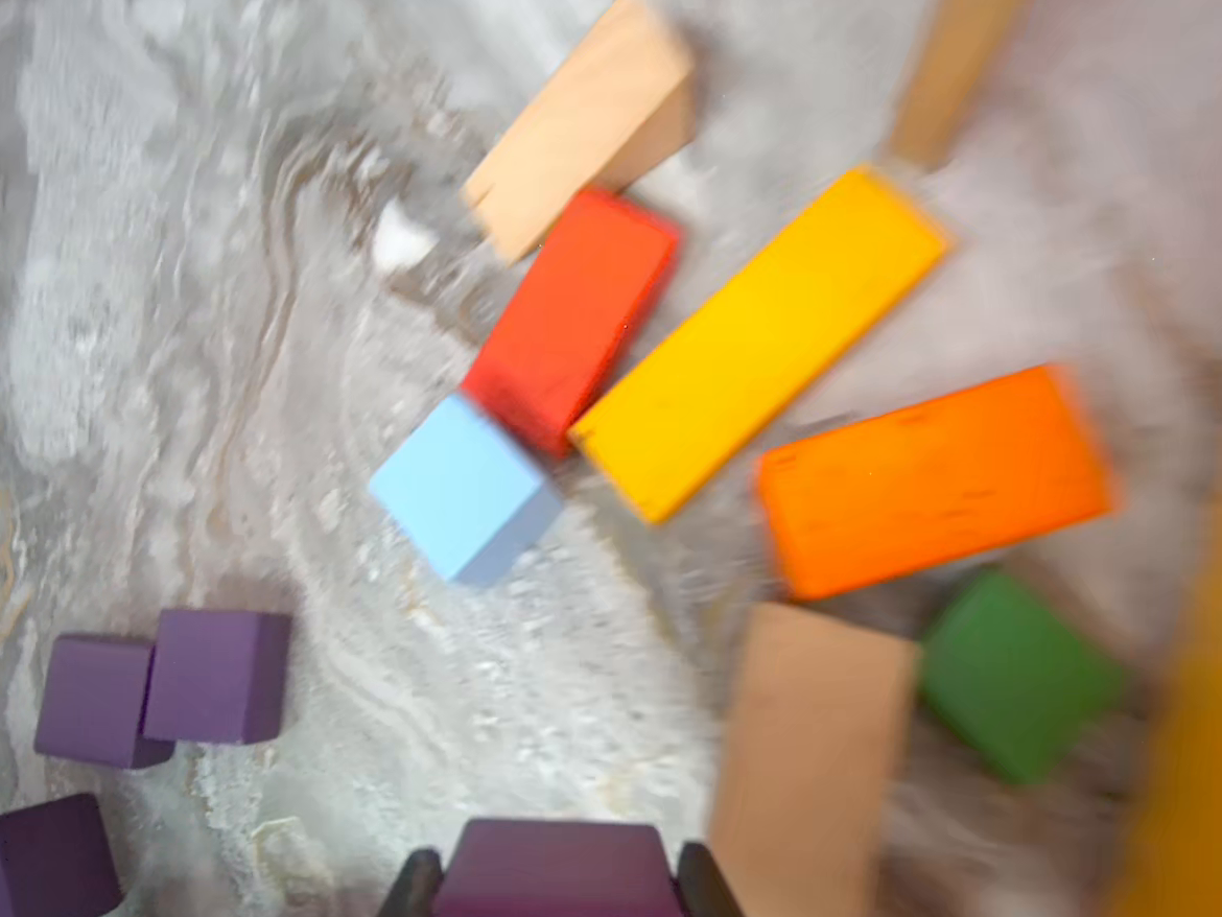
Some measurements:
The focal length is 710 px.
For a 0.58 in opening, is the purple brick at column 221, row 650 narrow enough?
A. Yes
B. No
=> B
